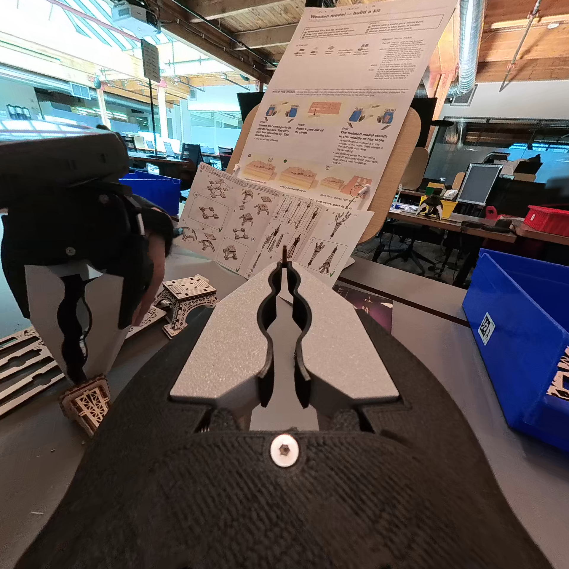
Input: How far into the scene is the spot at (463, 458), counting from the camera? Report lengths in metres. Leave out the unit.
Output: 0.052
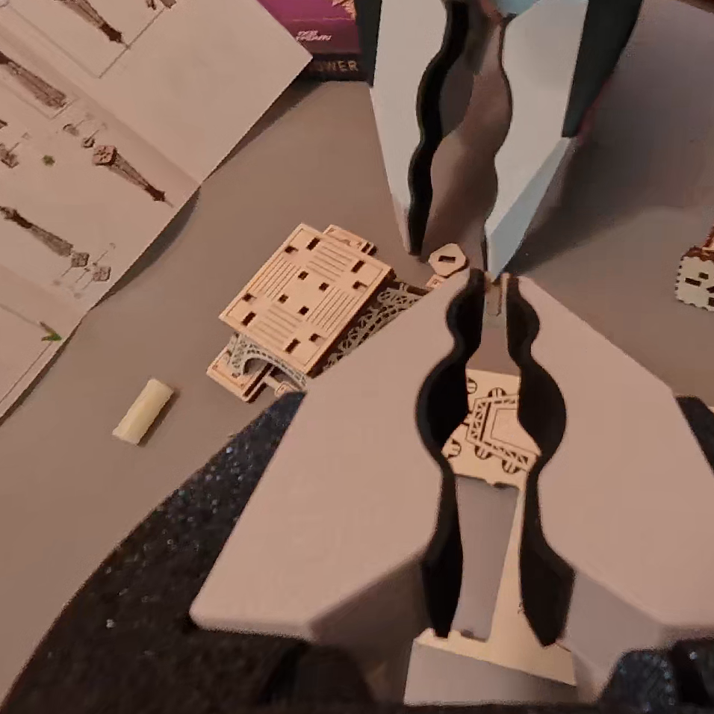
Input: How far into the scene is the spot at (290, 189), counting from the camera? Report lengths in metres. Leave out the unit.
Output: 0.301
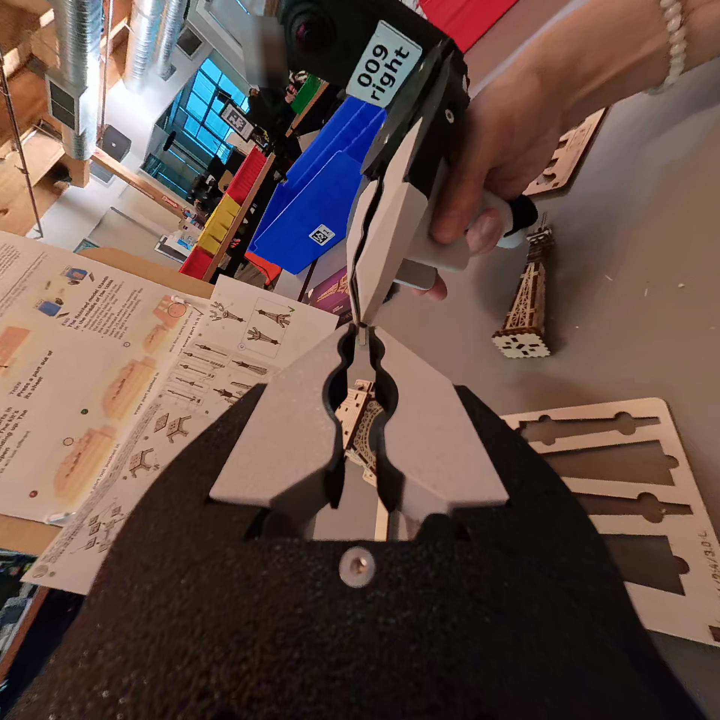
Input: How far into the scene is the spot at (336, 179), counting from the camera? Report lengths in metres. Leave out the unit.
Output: 0.424
